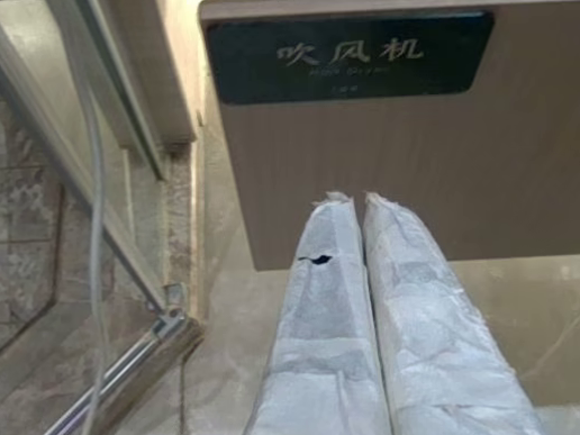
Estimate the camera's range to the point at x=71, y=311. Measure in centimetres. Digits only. 66.2
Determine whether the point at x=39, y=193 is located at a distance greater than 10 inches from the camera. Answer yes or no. Yes
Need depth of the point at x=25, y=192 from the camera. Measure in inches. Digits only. 28.4
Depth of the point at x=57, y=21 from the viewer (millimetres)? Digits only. 406
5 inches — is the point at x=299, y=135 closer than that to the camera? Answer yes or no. No
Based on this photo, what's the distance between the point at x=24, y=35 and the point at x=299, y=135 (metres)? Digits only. 0.143
